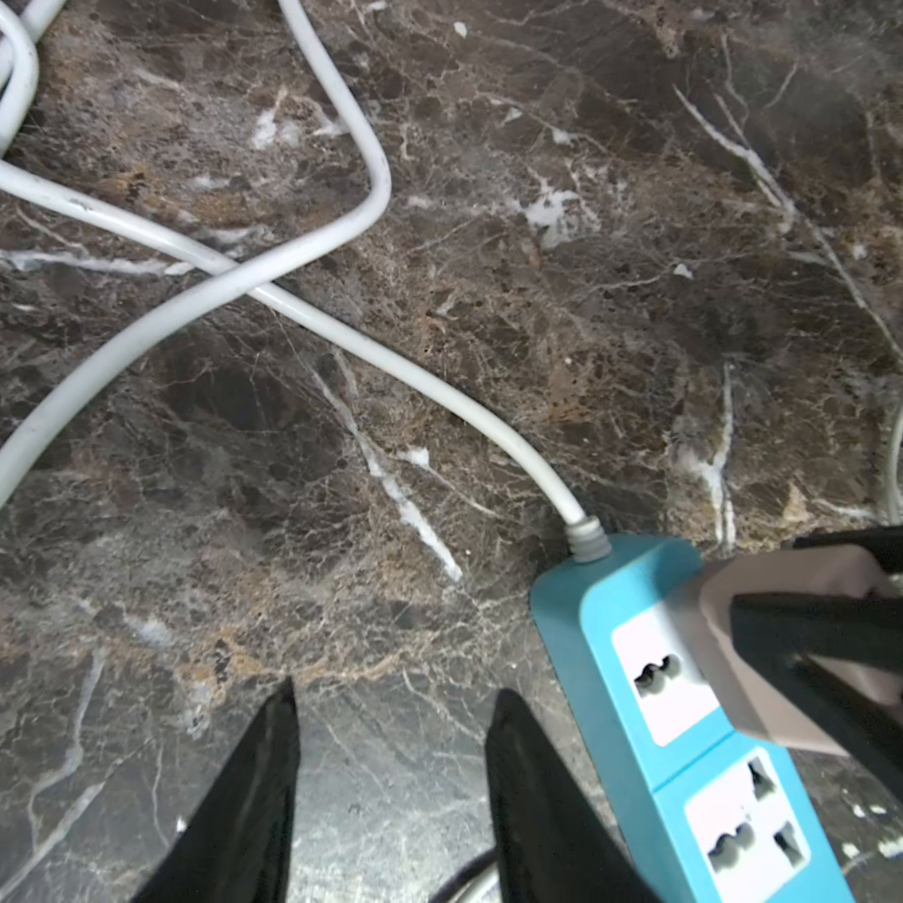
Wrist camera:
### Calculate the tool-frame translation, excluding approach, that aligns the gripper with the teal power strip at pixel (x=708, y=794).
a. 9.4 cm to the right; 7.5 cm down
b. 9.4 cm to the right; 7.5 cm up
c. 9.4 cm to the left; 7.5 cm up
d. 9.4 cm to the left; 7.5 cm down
a

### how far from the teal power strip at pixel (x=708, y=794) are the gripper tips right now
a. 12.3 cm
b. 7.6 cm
a

